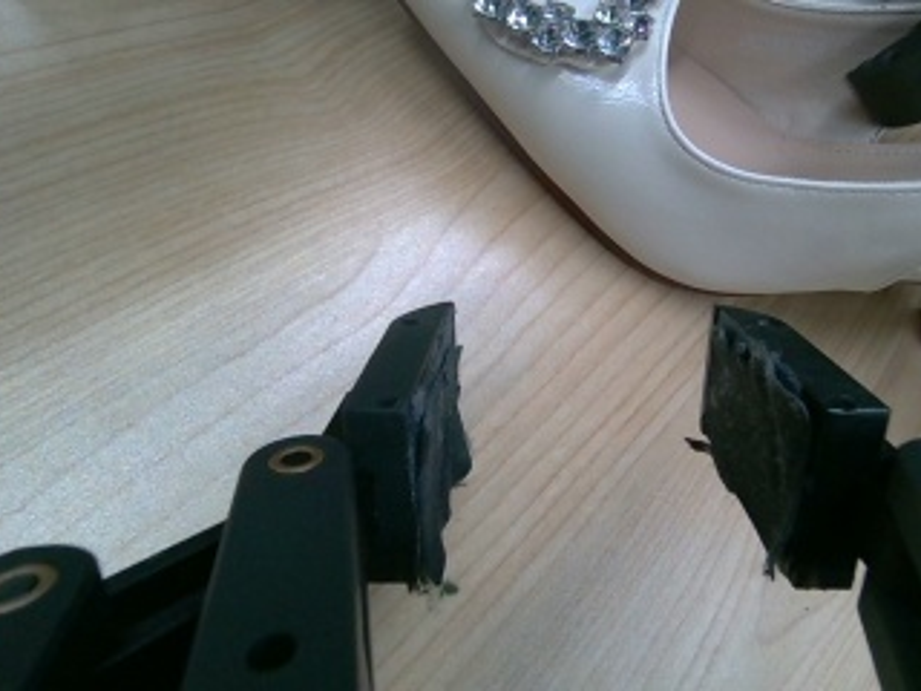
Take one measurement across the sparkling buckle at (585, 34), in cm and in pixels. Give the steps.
Real size ≈ 3.6 cm
Opposite edges: (493, 34), (649, 34)
Size in pixels = 649 − 493 = 156 px
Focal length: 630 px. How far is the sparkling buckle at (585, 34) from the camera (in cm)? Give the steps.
Distance = focal length × real size / size in pixels = 630 × 3.6 / 156 = 14.5 cm
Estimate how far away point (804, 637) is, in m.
0.15
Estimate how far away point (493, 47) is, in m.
0.15
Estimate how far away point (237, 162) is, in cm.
14.3
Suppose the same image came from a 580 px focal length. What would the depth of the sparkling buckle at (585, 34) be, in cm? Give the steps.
Distance = focal length × real size / size in pixels = 580 × 3.6 / 156 = 13.4 cm
